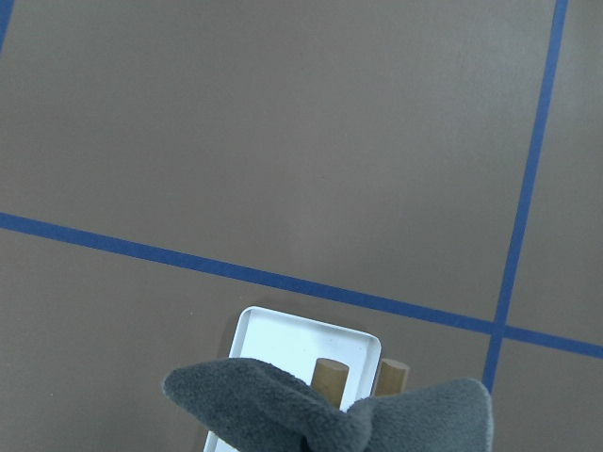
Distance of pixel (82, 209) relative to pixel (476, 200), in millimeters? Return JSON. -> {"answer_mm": 290}
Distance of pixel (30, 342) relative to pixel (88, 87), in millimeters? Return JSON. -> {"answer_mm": 178}
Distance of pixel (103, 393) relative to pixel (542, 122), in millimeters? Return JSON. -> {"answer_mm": 389}
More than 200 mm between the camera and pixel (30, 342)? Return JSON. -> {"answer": true}
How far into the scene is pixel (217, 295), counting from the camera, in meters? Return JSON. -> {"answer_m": 0.312}
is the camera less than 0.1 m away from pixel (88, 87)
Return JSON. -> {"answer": false}
